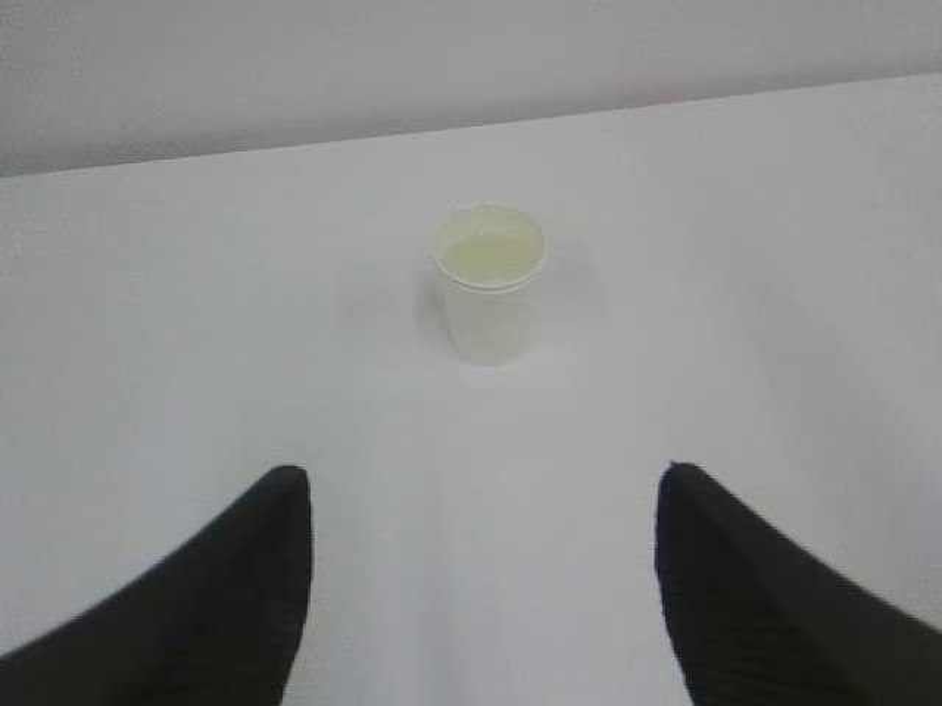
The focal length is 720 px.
Operator: I want to know the distance between the gripper fingertips and the white paper cup at (489, 308). No need to be exact. Say it as you would aloud.
Robot: Two hundred ninety-eight millimetres.
